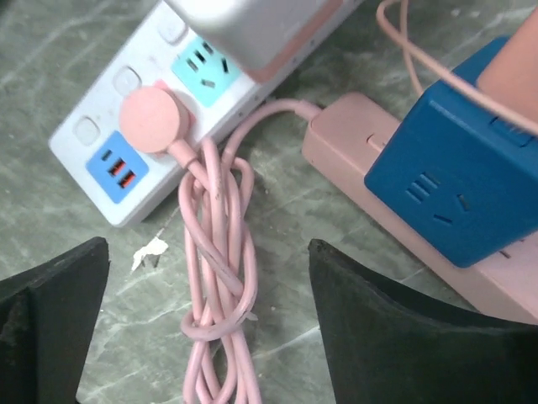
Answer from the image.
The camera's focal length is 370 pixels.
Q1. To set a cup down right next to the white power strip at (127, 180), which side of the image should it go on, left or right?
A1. left

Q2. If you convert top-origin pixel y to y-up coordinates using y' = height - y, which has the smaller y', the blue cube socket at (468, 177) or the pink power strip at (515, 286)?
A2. the pink power strip

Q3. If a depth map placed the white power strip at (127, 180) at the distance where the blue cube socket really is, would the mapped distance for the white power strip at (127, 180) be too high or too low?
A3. too low

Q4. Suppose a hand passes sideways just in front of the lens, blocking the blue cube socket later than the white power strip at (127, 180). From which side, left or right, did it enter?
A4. left

